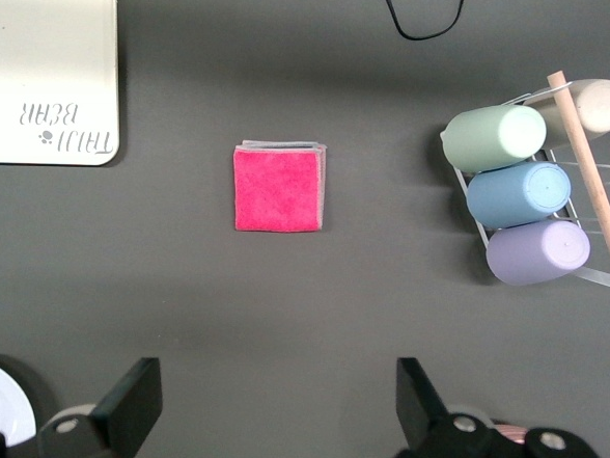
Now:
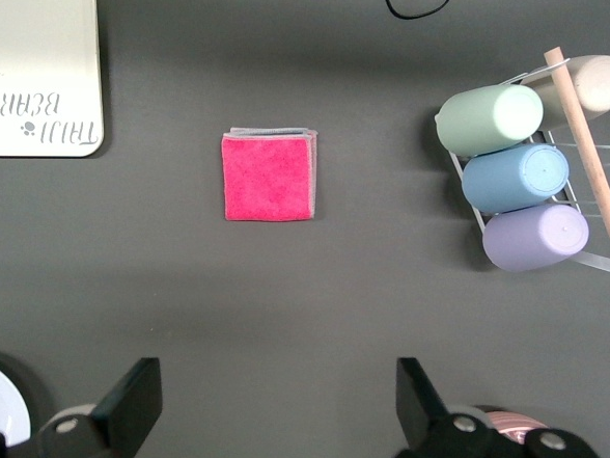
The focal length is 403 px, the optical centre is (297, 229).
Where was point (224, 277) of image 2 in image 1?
[232, 286]
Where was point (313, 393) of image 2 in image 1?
[317, 402]
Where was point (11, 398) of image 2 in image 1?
[18, 402]
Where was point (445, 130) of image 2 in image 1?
[451, 147]
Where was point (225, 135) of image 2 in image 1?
[237, 147]
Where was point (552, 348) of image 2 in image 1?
[553, 362]
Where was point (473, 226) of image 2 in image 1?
[477, 241]
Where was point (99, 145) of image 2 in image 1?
[113, 155]
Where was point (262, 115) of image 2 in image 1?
[274, 129]
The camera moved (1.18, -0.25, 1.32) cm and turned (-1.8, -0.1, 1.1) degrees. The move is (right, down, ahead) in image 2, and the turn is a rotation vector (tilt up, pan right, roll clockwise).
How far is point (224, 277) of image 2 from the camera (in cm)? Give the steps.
Same point in image 1: (232, 286)
Lens distortion: small
With the camera's turn undone = (232, 286) rotated by (1.8, 0.1, -1.1) degrees = (234, 274)
Parallax in x = 234 - 224 = 10 px
Pixels from centre = 234 - 297 = -63 px
Depth = (focal length * move right - pixels from centre * move ahead) / parallax = (403 * 1.18 - (-63) * 1.32) / 10 = (475.54 - (-83.16)) / 10 = 558.7 / 10 = 55.9 cm
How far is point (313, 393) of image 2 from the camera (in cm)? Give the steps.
Same point in image 1: (317, 402)
Lens distortion: small
With the camera's turn undone = (317, 402) rotated by (1.8, 0.1, -1.1) degrees = (321, 387)
Parallax in x = 321 - 313 = 8 px, too small to triangulate
Depth by eye: about 59.2 cm
